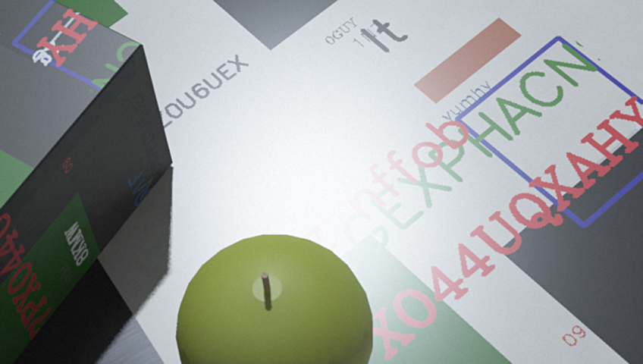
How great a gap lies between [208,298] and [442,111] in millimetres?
166

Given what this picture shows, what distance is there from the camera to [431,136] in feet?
2.22

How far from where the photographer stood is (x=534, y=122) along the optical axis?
0.68m

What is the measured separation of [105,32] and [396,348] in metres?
0.17

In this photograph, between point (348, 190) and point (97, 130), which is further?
point (348, 190)

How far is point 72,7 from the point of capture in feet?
2.39

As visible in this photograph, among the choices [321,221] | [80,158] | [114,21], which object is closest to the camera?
[80,158]

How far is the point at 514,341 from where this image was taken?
2.043ft

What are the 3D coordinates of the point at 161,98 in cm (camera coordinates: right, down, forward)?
(-7.2, -3.7, 69.7)

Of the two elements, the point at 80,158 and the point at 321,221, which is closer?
the point at 80,158

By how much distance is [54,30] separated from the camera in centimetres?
61.0

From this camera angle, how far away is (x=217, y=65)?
2.312 ft

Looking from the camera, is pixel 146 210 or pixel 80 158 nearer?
pixel 80 158

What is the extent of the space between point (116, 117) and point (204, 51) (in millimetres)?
106

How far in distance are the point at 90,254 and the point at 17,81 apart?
0.283 ft

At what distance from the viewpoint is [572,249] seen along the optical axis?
64.4 centimetres

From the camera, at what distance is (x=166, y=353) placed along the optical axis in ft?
2.06

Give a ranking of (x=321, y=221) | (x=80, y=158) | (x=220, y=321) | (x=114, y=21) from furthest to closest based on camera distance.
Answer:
(x=114, y=21) → (x=321, y=221) → (x=80, y=158) → (x=220, y=321)

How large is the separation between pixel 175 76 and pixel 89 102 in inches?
4.57

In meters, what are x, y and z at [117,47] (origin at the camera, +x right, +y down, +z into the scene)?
(-0.079, -0.052, 0.604)

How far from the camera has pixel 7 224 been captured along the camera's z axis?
57.6cm

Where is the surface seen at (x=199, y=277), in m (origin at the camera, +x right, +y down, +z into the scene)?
(-0.045, 0.035, 0.580)

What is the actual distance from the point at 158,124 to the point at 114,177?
1.22 inches
